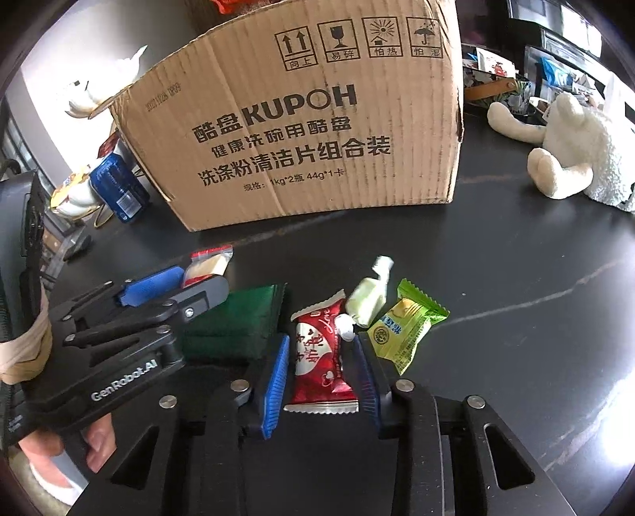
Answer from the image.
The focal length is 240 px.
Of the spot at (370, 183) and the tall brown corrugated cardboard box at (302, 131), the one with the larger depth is the spot at (370, 183).
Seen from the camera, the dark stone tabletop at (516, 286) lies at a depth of 12 centimeters.
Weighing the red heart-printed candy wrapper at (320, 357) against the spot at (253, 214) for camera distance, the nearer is the red heart-printed candy wrapper at (320, 357).
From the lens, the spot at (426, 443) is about 5 centimeters away.
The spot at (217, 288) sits 14 centimeters from the camera.
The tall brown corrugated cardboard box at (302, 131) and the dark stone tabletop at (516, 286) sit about 16 centimeters from each other.
